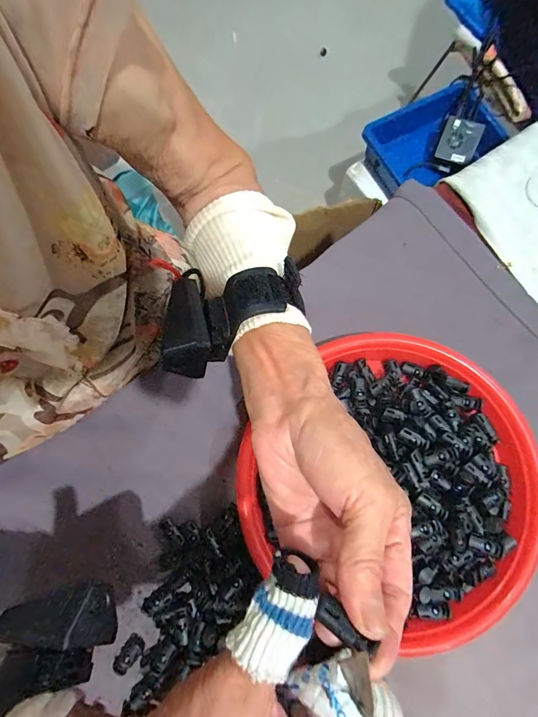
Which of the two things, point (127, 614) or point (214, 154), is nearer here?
point (214, 154)

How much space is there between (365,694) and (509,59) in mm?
1024

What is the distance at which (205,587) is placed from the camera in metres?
0.304

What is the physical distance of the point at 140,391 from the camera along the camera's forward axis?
352 mm

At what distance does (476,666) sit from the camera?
0.305 m

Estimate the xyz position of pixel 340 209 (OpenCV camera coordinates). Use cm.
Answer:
(12.7, -26.7, 65.3)

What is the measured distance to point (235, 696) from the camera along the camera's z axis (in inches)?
5.15

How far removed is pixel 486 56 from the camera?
2.356 feet

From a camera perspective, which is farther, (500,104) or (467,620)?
(500,104)

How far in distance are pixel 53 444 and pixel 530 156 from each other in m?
0.589

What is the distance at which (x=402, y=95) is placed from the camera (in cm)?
106.7

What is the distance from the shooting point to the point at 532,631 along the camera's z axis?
31.1 centimetres

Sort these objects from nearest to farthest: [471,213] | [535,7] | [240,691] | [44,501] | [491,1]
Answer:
[240,691] → [44,501] → [471,213] → [535,7] → [491,1]

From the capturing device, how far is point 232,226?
257 millimetres

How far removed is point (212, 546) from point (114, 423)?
145 mm

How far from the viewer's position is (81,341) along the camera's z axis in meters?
0.283

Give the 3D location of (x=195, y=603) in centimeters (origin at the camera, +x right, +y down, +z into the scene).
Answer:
(-6.2, 20.8, 30.3)

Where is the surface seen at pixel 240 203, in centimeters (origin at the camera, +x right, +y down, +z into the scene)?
(-2.0, -11.1, 26.3)

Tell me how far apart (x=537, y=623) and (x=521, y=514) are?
0.329 feet

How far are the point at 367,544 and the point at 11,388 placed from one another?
248 mm

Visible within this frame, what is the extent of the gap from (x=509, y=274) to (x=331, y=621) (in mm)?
374

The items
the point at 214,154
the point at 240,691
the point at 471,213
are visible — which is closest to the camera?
the point at 240,691

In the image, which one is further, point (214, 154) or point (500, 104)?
point (500, 104)
